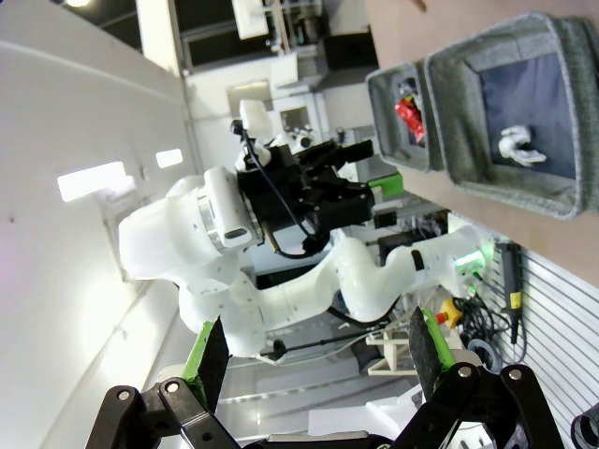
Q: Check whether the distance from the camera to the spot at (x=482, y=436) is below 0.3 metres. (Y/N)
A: N.
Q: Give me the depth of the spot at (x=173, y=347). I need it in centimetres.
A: 297.6 centimetres.
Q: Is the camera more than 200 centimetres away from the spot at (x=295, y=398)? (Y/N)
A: Y.
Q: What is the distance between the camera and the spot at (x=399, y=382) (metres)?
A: 3.873 metres.
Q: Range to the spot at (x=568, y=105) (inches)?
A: 11.7 inches.
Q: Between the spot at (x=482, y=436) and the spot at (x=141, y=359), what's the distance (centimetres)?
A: 243.3 centimetres.
